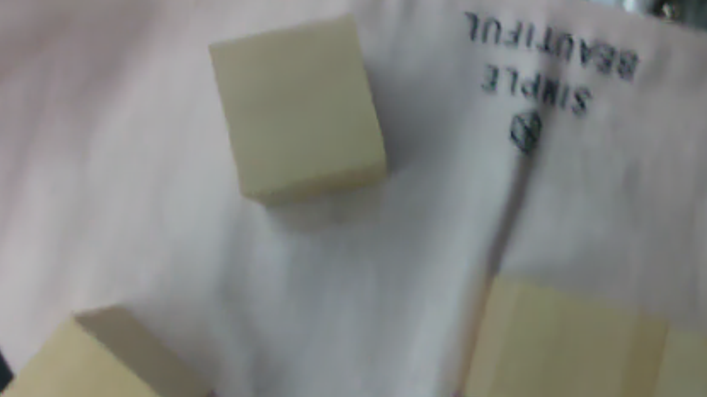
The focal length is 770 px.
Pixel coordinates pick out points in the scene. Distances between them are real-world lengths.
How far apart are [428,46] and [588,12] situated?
7.4cm

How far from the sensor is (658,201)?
0.350m

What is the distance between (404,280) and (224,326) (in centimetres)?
8.4

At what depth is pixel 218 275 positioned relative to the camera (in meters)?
0.352

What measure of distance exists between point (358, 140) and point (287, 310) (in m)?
0.096

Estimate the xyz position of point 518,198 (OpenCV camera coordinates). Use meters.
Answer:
(0.076, 0.000, 0.351)

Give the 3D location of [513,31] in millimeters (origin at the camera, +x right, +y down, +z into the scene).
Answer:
(74, -77, 352)

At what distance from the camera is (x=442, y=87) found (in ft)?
1.169

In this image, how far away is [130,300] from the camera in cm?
35.2

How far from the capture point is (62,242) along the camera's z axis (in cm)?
35.6

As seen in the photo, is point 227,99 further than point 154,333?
No

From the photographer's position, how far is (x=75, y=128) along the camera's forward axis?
14.16 inches

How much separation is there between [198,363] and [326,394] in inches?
2.32

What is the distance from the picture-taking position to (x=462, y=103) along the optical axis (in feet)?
1.165

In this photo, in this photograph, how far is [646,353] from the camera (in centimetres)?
28.8

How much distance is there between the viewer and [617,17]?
349mm

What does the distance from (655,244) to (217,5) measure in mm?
230

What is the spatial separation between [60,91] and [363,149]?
15.6cm

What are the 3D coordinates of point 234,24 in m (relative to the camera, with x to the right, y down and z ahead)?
(-0.055, -0.081, 0.360)

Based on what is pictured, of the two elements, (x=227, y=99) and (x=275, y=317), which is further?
(x=275, y=317)

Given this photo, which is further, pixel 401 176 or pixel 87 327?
pixel 401 176
